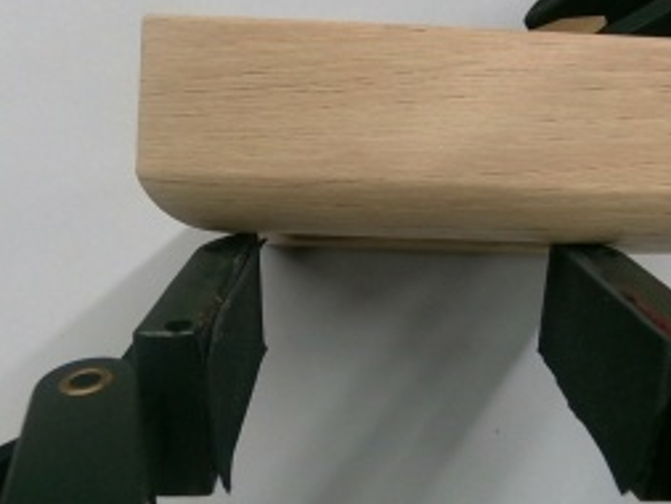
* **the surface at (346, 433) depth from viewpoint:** 17 cm
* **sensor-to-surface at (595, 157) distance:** 8 cm
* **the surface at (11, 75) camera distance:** 24 cm
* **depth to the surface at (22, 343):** 18 cm
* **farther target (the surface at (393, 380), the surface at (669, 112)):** the surface at (393, 380)
